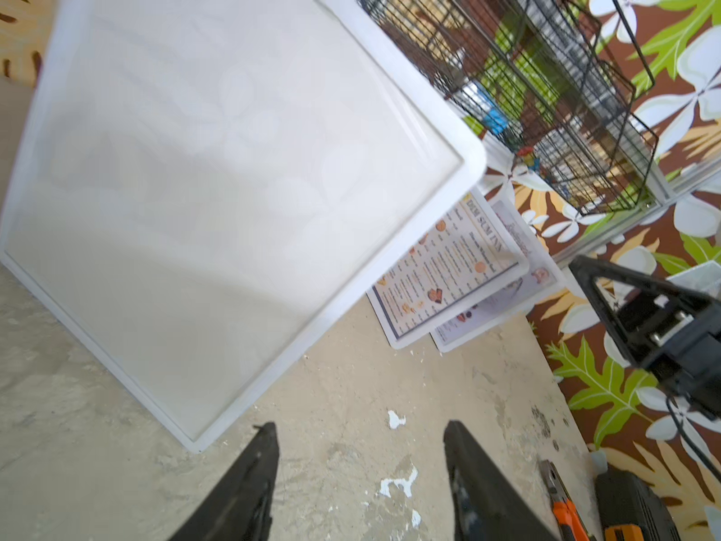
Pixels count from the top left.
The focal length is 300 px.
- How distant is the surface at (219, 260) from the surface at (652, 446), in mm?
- Just about 888 mm.
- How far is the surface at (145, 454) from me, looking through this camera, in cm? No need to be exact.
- I'd estimate 25 cm.
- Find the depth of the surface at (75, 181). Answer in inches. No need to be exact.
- It's about 8 in away.
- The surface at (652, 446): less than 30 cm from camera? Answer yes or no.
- No.
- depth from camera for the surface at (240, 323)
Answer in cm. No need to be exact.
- That's 21 cm.
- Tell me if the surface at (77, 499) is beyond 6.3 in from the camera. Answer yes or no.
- Yes.
